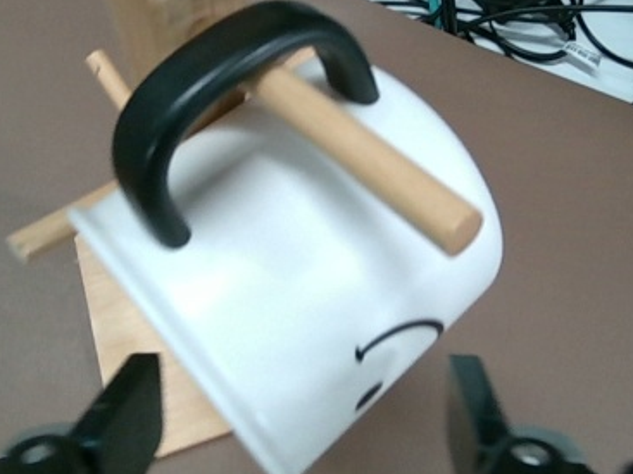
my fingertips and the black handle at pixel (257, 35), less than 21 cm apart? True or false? true
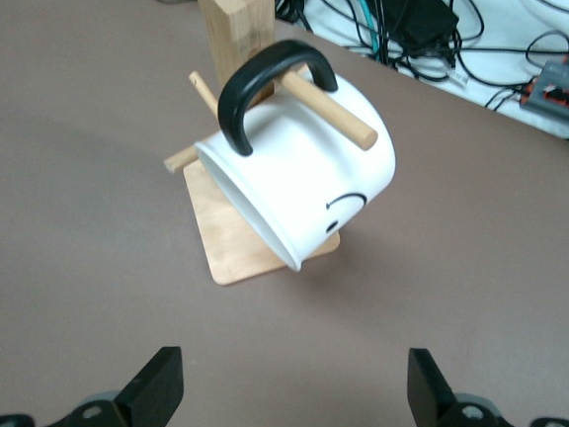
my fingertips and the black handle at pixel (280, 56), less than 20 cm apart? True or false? true
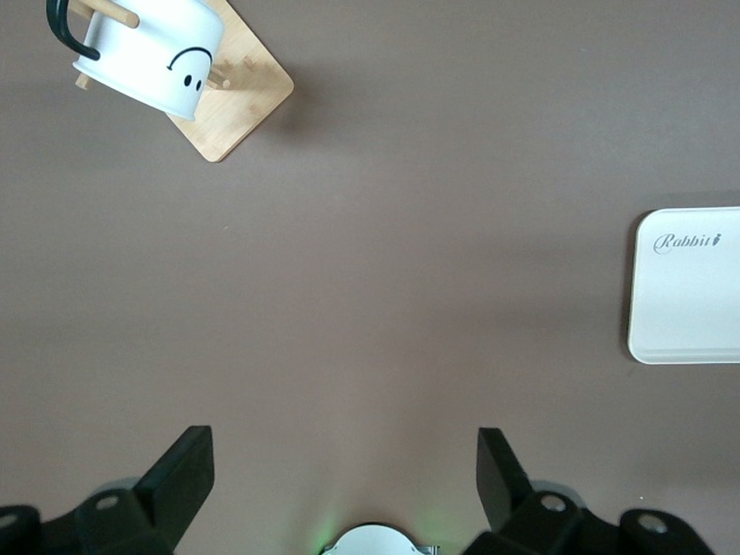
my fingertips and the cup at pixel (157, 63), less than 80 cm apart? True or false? true
